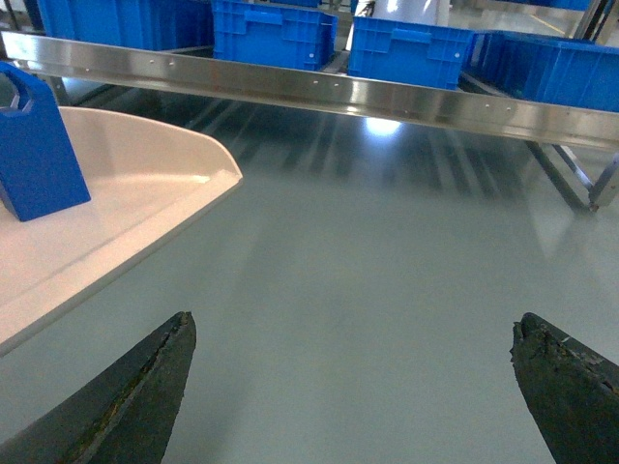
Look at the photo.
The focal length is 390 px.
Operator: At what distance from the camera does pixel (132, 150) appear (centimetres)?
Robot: roughly 29.5 centimetres
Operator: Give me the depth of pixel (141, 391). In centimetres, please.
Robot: roughly 7.3 centimetres
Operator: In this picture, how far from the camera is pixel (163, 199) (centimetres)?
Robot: roughly 27.7 centimetres
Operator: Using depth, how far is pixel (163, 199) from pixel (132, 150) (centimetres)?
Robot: roughly 5.4 centimetres
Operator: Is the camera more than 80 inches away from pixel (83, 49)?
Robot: no
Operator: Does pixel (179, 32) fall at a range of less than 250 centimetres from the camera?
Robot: yes
